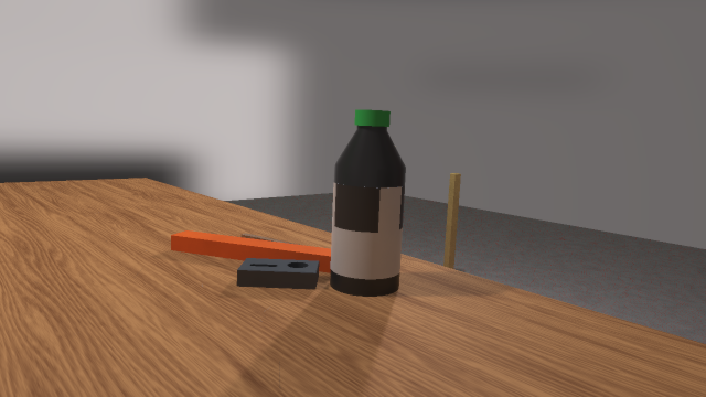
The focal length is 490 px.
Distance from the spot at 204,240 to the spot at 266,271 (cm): 12.5cm
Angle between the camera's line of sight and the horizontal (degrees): 8 deg
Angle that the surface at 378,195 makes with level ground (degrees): 90 deg
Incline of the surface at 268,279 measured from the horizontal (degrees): 90 deg
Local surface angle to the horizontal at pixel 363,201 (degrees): 90 deg
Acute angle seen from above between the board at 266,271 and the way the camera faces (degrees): 90 deg
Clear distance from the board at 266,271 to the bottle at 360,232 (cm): 1.1cm
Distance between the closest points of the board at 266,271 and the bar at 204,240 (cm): 1.4cm
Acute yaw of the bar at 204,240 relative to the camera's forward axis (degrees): 72 deg
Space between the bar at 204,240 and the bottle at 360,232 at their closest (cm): 0.9cm
